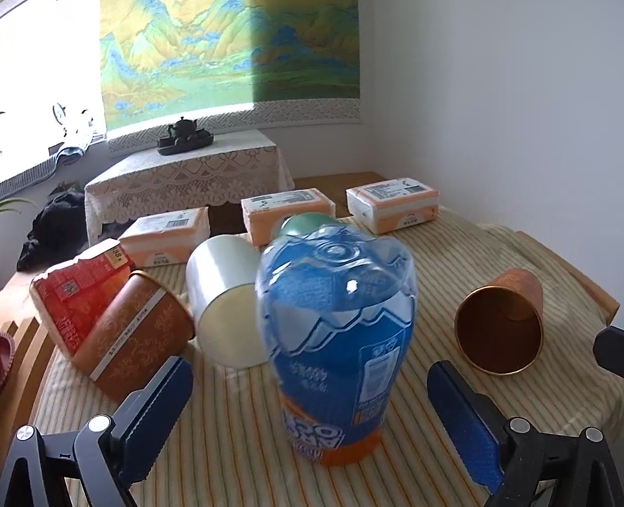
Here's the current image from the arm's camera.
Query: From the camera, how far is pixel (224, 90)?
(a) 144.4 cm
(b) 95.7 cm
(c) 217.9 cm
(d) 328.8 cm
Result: a
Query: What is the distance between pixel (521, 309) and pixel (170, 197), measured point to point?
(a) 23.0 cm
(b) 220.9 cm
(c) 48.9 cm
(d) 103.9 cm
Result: d
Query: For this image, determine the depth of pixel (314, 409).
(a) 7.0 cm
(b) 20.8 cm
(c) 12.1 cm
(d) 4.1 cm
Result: c
